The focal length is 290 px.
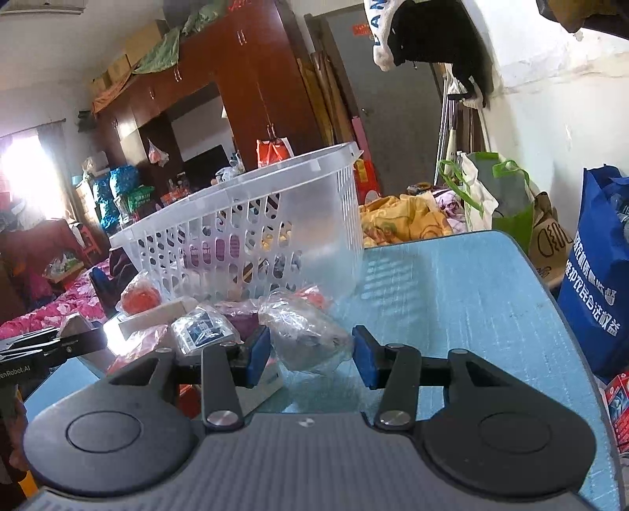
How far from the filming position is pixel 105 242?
294.3 cm

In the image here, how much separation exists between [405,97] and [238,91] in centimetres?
148.1

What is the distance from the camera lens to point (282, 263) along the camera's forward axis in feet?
0.819

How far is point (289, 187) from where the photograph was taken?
0.200m

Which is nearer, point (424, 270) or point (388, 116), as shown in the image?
point (424, 270)

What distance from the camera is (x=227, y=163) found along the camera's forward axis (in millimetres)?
2838

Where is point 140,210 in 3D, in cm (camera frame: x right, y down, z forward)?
(-187.0, -58.0, 277.4)

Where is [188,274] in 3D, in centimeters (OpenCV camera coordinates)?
(-12.5, 1.1, 28.0)

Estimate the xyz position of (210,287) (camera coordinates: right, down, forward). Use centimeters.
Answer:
(-10.1, 2.4, 28.1)

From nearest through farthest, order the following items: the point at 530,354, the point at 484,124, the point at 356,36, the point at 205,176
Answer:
1. the point at 530,354
2. the point at 484,124
3. the point at 356,36
4. the point at 205,176

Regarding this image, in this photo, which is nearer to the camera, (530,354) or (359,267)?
(530,354)

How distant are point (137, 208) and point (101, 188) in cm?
67.7

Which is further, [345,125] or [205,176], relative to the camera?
[205,176]

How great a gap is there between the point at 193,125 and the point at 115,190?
3.858 feet

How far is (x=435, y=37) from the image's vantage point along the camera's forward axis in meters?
0.841

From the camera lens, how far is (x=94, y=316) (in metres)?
1.073

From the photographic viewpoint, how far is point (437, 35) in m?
0.833

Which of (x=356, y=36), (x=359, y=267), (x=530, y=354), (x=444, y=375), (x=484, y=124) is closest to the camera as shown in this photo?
(x=444, y=375)

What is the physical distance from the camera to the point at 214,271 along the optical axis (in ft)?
0.885

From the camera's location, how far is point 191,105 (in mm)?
2680

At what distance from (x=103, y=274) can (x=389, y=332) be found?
1.211 meters

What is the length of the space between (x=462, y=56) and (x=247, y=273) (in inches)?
48.32

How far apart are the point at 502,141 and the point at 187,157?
10.753 ft
